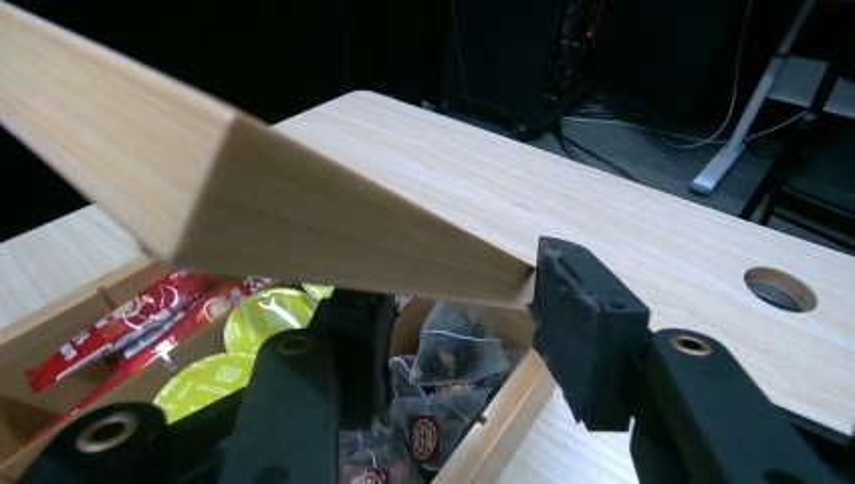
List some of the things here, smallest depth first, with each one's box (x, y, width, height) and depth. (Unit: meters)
1. wooden box: [0, 2, 855, 480]; 0.065 m
2. wooden box: [0, 256, 555, 226]; 0.222 m
3. red stick packet: [34, 276, 238, 162]; 0.224 m
4. red stick packet: [24, 268, 188, 125]; 0.235 m
5. black chair: [740, 36, 115, 214]; 0.868 m
6. black computer tower: [442, 0, 135, 131]; 1.598 m

